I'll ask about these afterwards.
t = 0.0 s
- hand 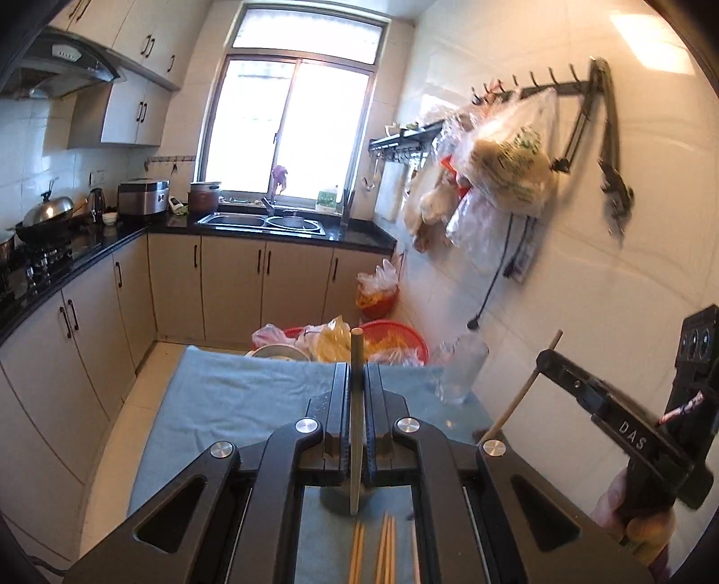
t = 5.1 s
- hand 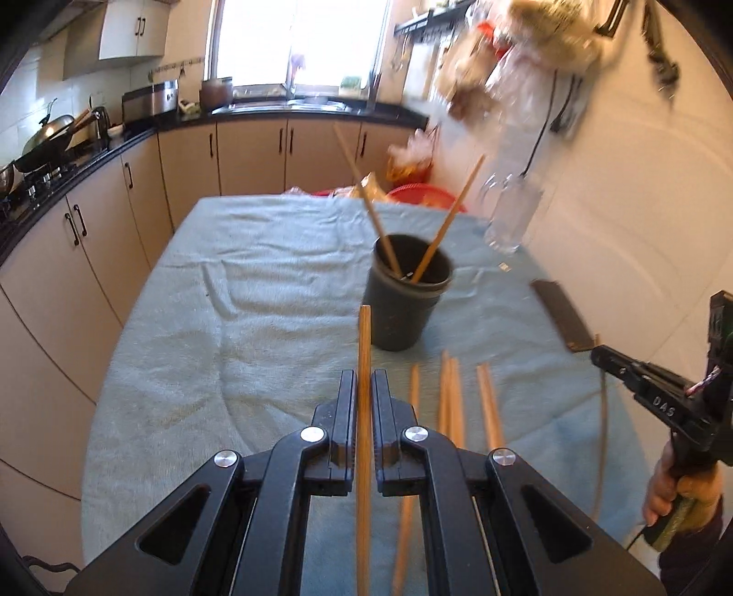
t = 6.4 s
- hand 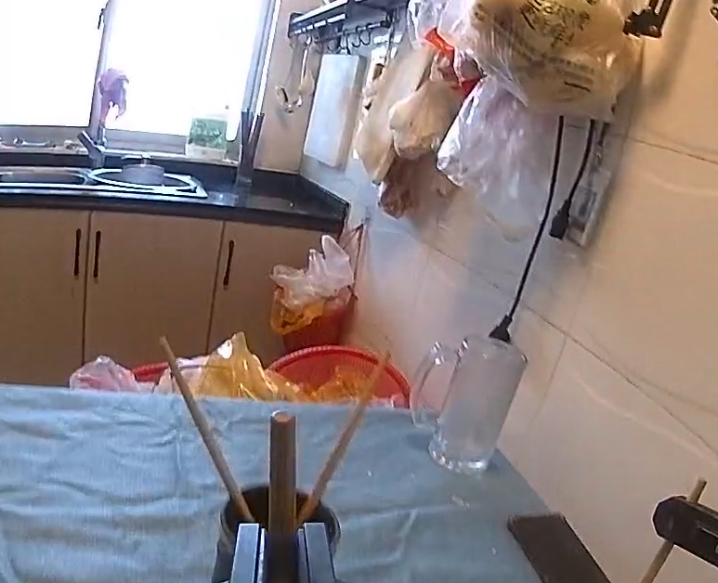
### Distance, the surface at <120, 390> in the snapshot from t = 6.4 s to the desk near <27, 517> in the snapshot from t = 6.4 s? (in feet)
Around 1.9 feet

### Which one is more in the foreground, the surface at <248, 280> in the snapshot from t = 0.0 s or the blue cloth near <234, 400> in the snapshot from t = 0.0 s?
The blue cloth near <234, 400> in the snapshot from t = 0.0 s

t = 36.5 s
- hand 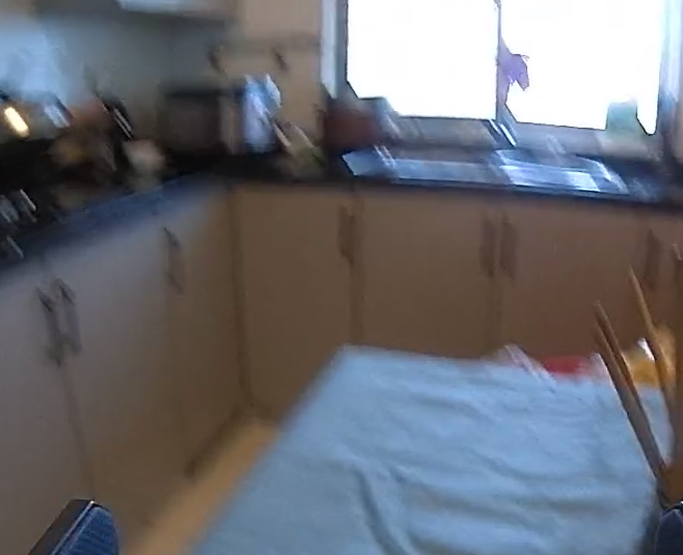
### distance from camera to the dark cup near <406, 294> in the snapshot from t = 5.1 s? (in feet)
Around 0.8 feet

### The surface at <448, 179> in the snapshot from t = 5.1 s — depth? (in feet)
Around 3.6 feet

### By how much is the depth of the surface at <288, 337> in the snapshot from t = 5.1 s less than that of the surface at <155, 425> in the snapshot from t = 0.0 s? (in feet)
0.2 feet

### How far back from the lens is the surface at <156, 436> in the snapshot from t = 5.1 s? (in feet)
Around 0.6 feet

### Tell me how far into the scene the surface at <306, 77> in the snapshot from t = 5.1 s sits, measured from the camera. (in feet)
Around 4.6 feet

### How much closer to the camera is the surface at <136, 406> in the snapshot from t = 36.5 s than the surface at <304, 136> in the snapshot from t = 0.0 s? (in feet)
1.1 feet

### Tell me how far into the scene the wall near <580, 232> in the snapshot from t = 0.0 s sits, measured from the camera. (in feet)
Around 1.5 feet

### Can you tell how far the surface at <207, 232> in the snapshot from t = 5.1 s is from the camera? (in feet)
Around 1.3 feet

